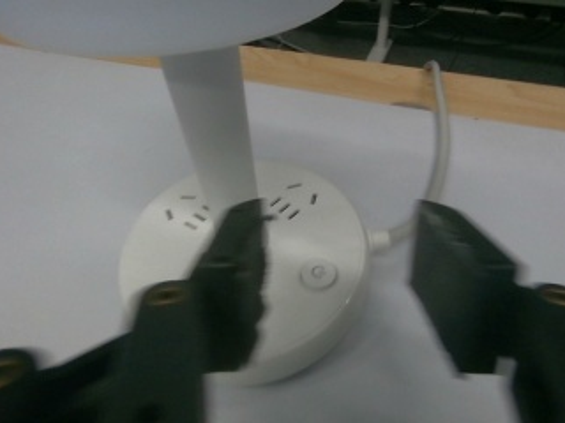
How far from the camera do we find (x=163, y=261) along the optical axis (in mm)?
177

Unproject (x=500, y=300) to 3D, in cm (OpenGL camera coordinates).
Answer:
(4.1, -1.7, -7.0)

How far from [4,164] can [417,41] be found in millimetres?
1789

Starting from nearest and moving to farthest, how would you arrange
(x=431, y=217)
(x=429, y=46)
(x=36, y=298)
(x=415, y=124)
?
(x=431, y=217), (x=36, y=298), (x=415, y=124), (x=429, y=46)

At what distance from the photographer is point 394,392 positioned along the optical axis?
0.527 feet

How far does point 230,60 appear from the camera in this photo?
0.11m

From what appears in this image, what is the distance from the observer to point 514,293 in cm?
7.0

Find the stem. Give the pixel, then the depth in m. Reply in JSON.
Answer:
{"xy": [209, 124], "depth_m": 0.122}

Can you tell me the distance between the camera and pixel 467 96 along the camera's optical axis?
0.34 metres

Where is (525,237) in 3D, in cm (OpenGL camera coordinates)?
(13.6, -1.4, -20.8)

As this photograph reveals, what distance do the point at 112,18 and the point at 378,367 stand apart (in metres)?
0.16

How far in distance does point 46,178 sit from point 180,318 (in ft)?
0.81

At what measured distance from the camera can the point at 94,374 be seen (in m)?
0.07

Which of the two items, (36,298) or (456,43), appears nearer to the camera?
(36,298)

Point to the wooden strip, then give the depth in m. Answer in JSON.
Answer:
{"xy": [546, 101], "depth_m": 0.322}

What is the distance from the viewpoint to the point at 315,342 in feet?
0.50

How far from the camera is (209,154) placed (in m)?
0.13

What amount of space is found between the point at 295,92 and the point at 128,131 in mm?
134

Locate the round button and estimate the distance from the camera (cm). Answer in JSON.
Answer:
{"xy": [318, 274], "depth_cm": 16.6}

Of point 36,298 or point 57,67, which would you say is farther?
point 57,67

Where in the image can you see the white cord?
[440,133]
